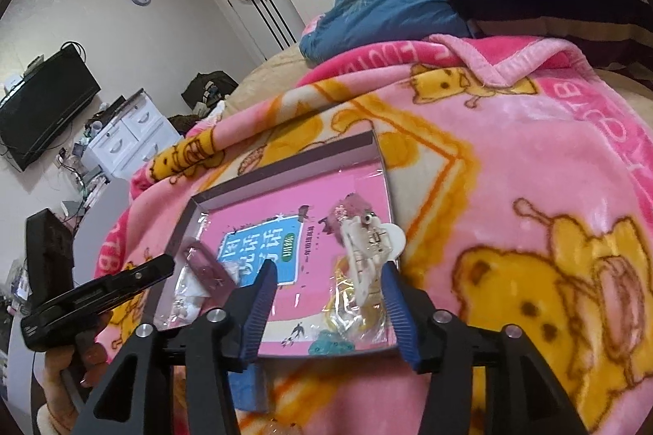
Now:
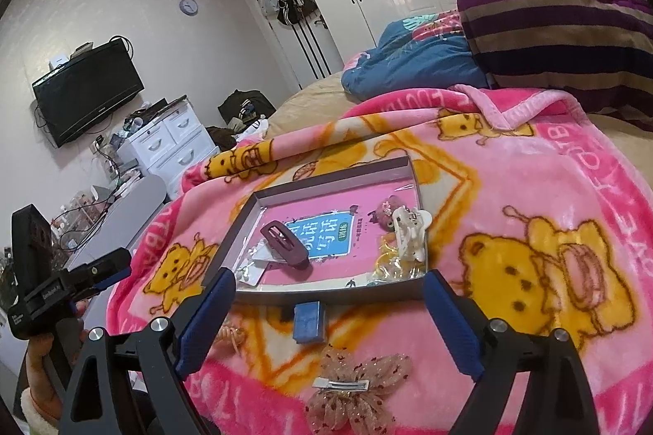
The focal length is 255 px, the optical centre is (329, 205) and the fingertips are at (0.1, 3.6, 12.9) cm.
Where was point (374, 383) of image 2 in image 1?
out of view
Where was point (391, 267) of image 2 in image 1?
[348, 317]
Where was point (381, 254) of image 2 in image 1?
[335, 290]
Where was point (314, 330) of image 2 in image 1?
[250, 402]
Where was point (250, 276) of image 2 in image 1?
[189, 310]
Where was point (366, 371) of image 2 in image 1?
out of view
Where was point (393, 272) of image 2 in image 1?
[352, 323]
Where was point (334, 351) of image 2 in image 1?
[278, 430]
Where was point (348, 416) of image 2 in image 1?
out of view
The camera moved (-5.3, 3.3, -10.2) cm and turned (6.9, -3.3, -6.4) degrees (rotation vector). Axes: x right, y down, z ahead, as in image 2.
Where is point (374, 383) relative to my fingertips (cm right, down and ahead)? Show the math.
Match in image 1: out of view, so can't triangulate
Depth by eye ≈ 16.6 cm
Right of the camera ≈ 3.6 cm
Down from the camera ≈ 14.4 cm
From the fingertips = (right, down, depth) − fingertips = (3.6, 14.4, 16.6) − (0.1, 3.6, 12.9) = (3.5, 10.8, 3.7) cm
Between the fingers? no
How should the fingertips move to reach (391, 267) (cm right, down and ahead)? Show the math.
Match in image 1: (348, 317)
Lens distortion: small
With the camera's turn undone = (348, 317) rotated by (-6.9, 3.3, 6.4) degrees = (349, 359)
Shift in y = 359 − 267 = 92 px
Pixels from centre = 359 − 205 = 154 px
Depth = (focal length × move down − pixels from centre × move ahead) ÷ shift = (255 × 3.3 − 154 × (-10.2)) ÷ 92 = (841.5 − (-1570.8)) ÷ 92 = 2412.3 ÷ 92 = 26.2 cm
Right of the camera ≈ 6.6 cm
Down from the camera ≈ 6.8 cm
From the fingertips = (right, down, depth) − fingertips = (6.6, 6.8, 26.2) − (0.1, 3.6, 12.9) = (6.5, 3.2, 13.3) cm
Between the fingers? no
